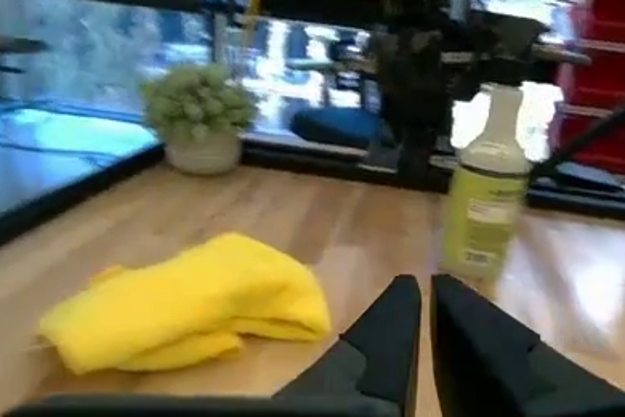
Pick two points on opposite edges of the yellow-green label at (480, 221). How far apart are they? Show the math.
Real size: about 6.6 cm
Endpoints: (446, 214), (514, 228)
Apparent size = sqrt((514 - 446)^2 + (228 - 214)^2) = 69 px
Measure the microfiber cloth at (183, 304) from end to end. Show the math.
Real size: about 18.1 cm
Endpoints: (39, 333), (314, 278)
Apparent size = sqrt((314 - 39)^2 + (333 - 278)^2) = 280 px
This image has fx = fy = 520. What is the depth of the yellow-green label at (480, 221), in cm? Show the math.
Distance = focal length * real size / apparent size = 520 * 6.6 / 69 = 49.7 cm
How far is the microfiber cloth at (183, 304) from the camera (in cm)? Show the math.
Distance = focal length * real size / apparent size = 520 * 18.1 / 280 = 33.6 cm
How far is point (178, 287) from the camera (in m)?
0.35
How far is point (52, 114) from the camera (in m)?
3.67
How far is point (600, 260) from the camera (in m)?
0.60
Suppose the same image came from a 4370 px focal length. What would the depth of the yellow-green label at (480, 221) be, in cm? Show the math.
Distance = focal length * real size / apparent size = 4370 * 6.6 / 69 = 418.0 cm
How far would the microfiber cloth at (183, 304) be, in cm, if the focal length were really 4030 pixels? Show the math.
Distance = focal length * real size / apparent size = 4030 * 18.1 / 280 = 260.5 cm
